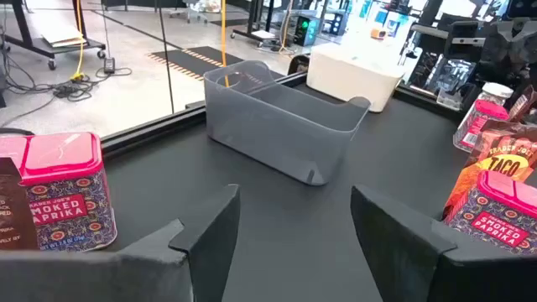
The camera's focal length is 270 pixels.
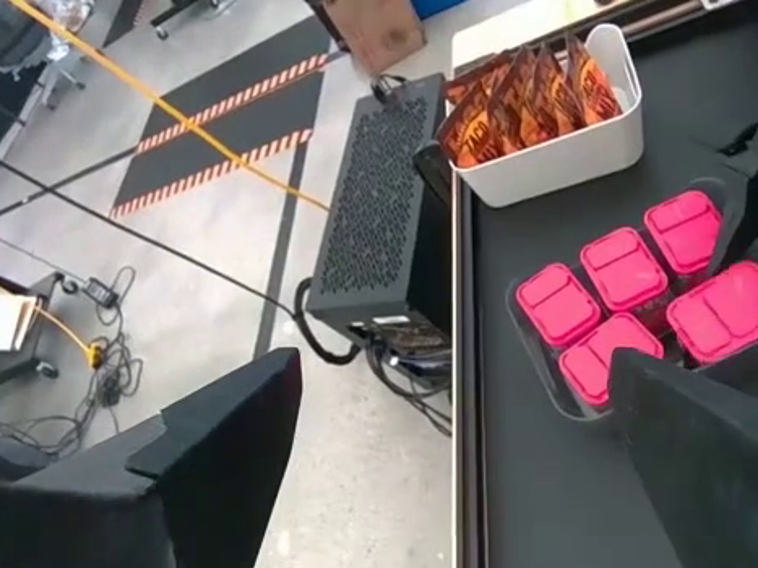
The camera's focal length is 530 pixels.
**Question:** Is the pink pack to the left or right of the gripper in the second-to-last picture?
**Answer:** Left.

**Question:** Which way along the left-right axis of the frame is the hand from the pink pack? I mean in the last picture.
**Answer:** Left.

